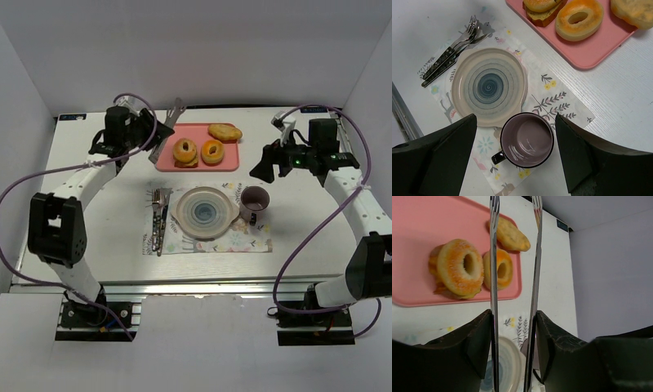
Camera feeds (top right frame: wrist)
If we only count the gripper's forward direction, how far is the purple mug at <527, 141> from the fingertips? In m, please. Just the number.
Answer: 0.064
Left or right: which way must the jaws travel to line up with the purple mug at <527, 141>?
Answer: right
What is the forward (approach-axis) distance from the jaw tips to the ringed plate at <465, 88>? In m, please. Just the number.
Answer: 0.189
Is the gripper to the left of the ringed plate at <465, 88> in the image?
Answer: no
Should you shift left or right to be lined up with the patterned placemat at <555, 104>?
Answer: right
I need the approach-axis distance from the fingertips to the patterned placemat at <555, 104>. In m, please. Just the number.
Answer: 0.127
